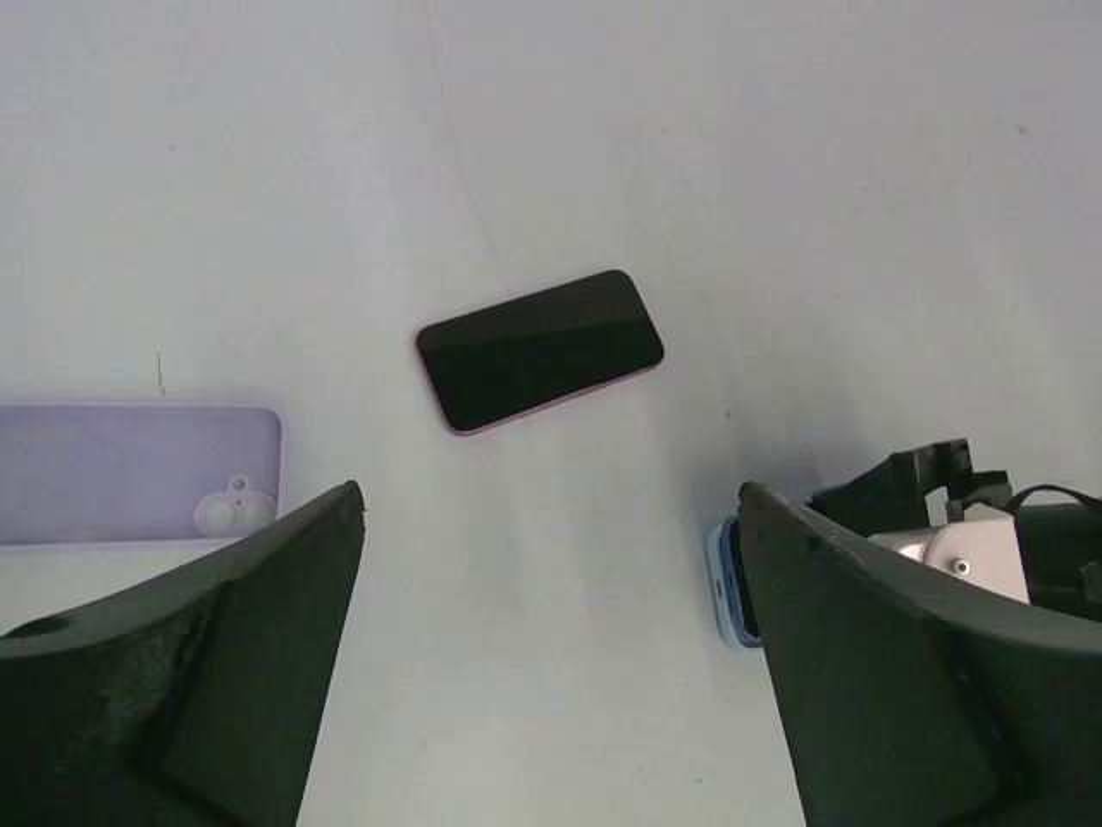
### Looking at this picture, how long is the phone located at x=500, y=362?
~5.8 in

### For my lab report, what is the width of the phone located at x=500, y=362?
~2.7 in

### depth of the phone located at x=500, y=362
~16.1 in

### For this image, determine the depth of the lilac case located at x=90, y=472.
~13.5 in

